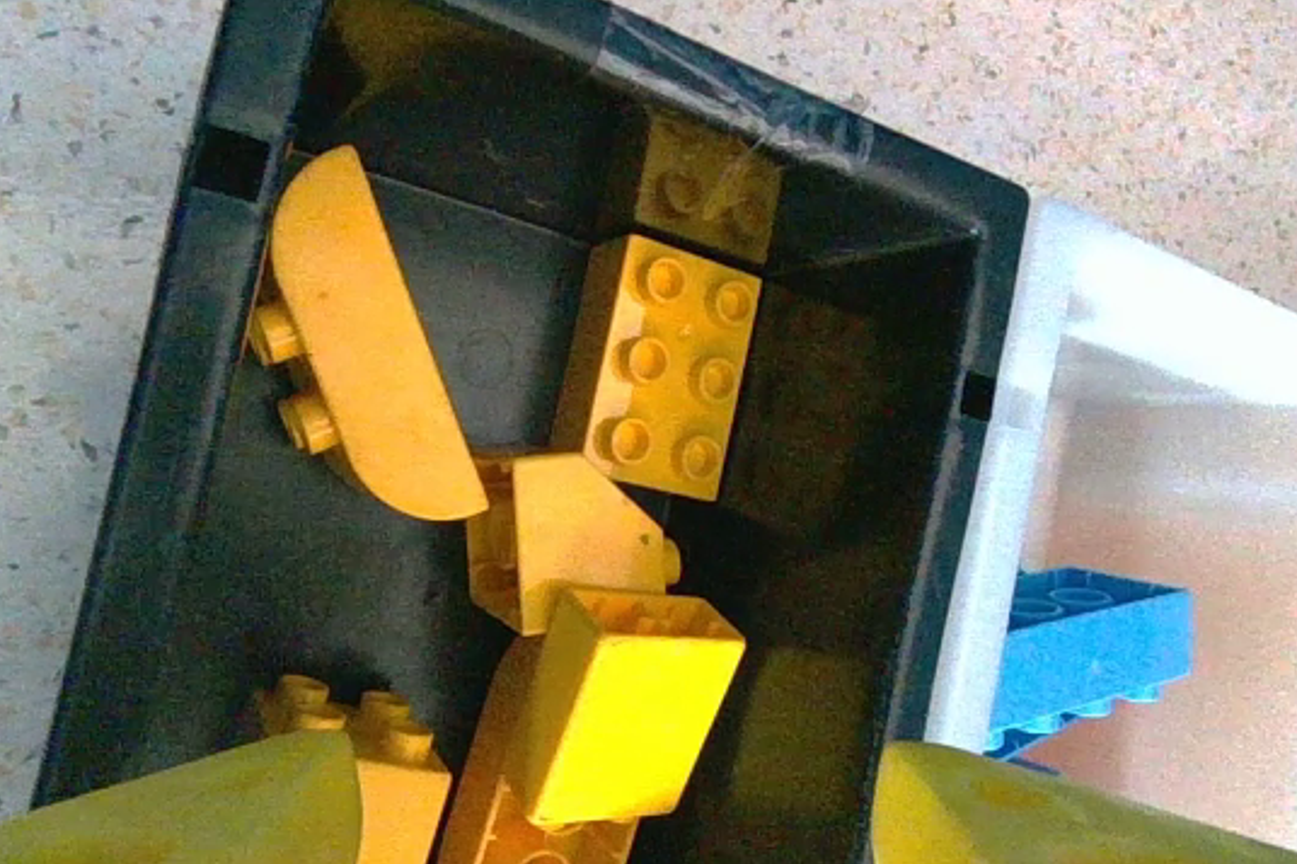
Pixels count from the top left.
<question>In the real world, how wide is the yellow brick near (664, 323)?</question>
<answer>Roughly 3.4 cm</answer>
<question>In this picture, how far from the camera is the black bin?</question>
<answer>Roughly 17.4 cm</answer>
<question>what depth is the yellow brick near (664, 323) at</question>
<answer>Roughly 18.7 cm</answer>
